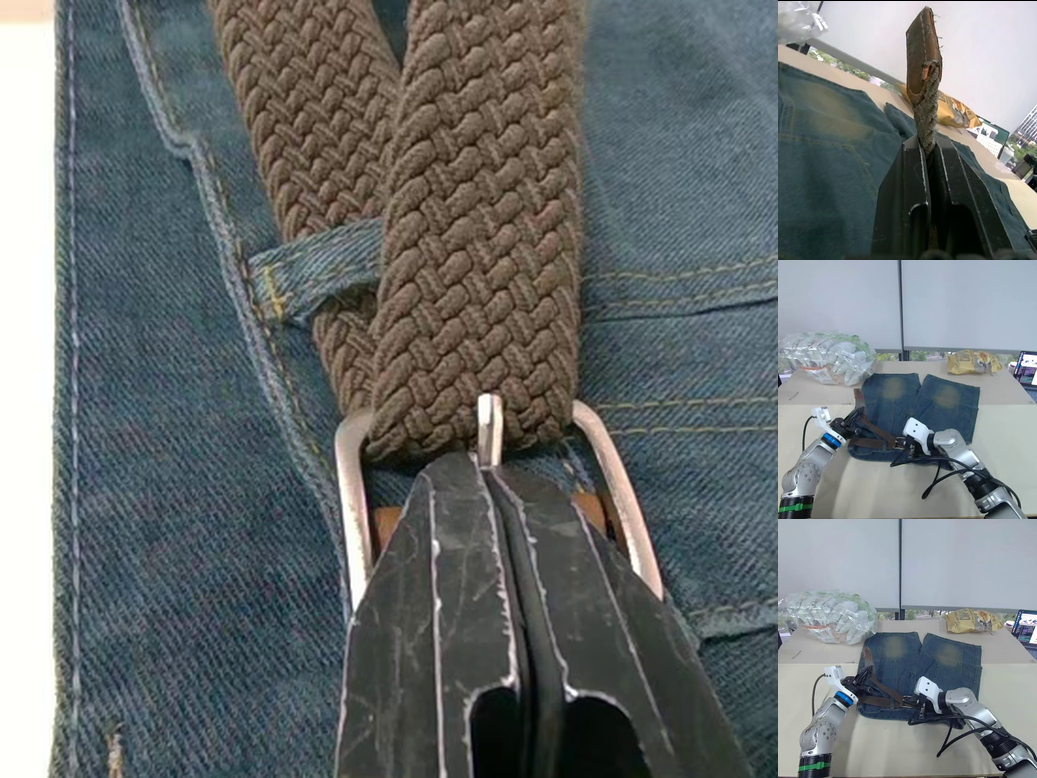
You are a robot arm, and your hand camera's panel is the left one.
Question: Kindly provide the distance between the buckle @ 488,443 and point 26,35.
A) 13.7 cm
B) 6.7 cm
C) 3.3 cm
D) 1.6 cm
Answer: A) 13.7 cm

Question: Could you check which is nearer to the camera, point 26,35 or point 133,731?
A) point 133,731
B) point 26,35
Answer: A) point 133,731

Question: what is distance of the buckle @ 488,443 to the camera
A) 20.2 cm
B) 9.6 cm
Answer: B) 9.6 cm

Question: Depth reading at point 717,262?
A) 13.0 cm
B) 4.7 cm
C) 7.8 cm
D) 2.8 cm
Answer: A) 13.0 cm

